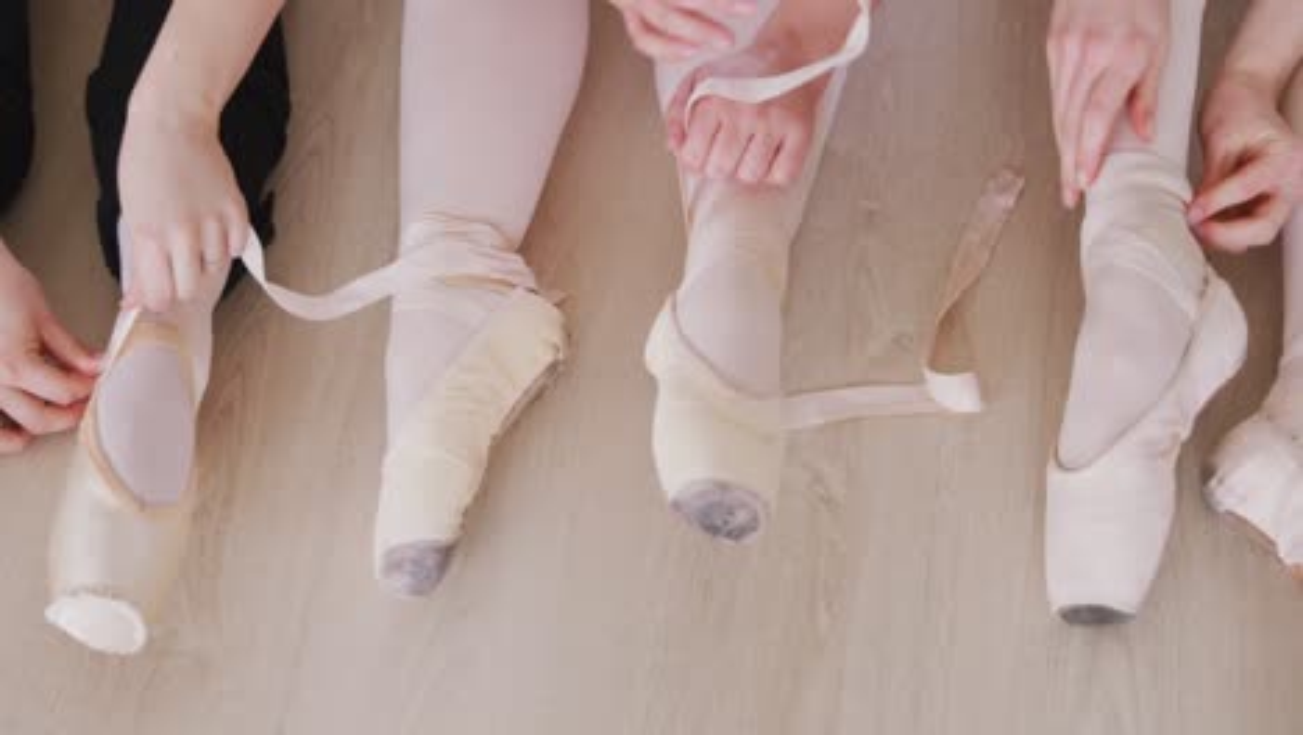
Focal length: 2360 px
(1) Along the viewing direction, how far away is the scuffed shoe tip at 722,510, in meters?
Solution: 1.32
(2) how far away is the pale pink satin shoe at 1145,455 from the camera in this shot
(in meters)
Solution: 1.31
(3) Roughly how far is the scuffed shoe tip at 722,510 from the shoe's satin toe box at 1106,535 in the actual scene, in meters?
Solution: 0.21
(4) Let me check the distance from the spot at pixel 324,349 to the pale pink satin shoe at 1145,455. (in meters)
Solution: 0.50
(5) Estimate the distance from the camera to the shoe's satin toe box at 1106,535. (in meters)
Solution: 1.30
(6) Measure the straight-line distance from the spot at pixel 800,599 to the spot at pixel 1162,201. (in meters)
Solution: 0.31
